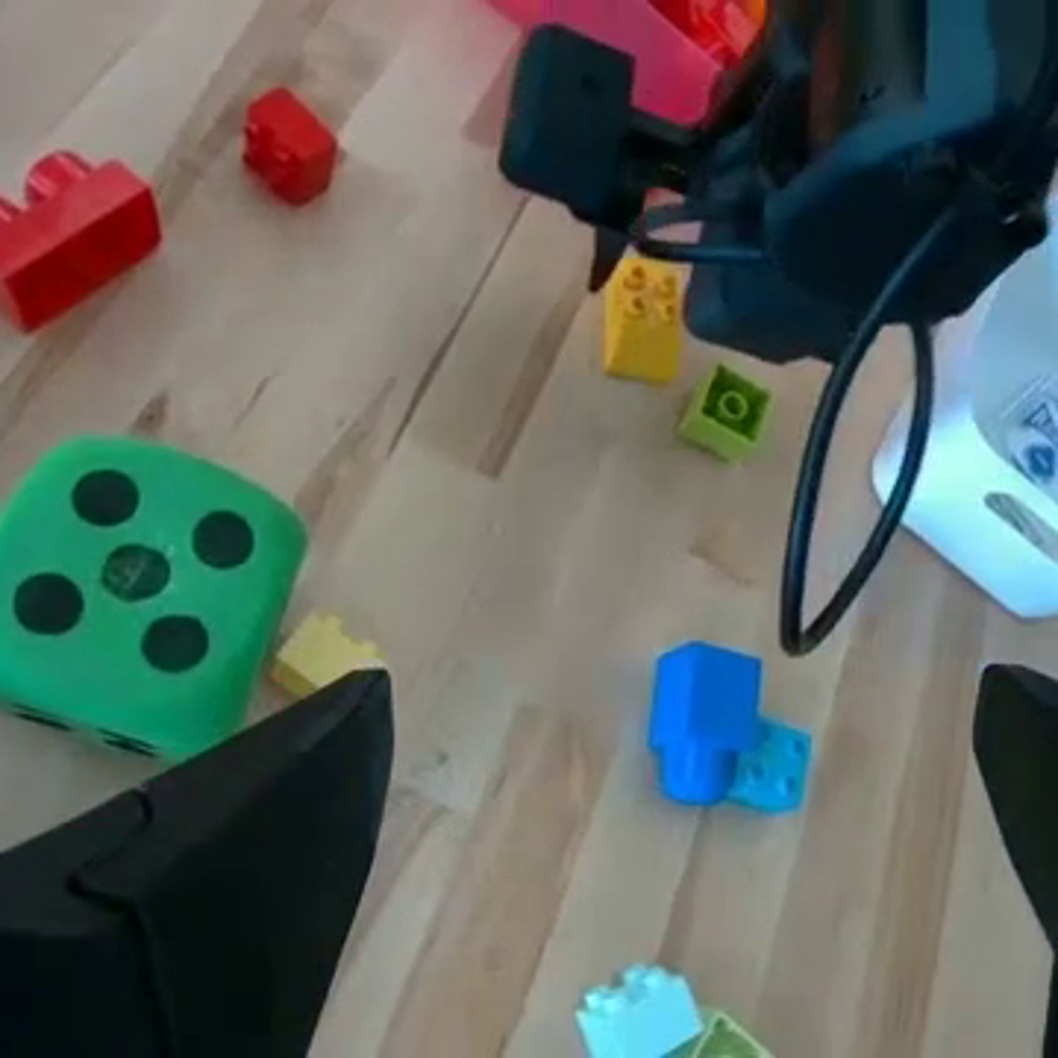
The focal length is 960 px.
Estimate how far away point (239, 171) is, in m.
0.398
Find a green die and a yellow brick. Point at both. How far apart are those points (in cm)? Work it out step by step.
Green die: pixel (139, 556), depth ~ 26.2 cm
Yellow brick: pixel (648, 283), depth ~ 43.2 cm
Difference in the image plane ~ 19.1 cm
Depth difference = 43.2 - 26.2 = 17.0 cm
Distance = sqrt(difference in the image plane**2 + depth difference**2) = sqrt(19.1**2 + 17.0**2) = 25.6 cm
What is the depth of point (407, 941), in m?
0.329
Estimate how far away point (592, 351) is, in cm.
43.8
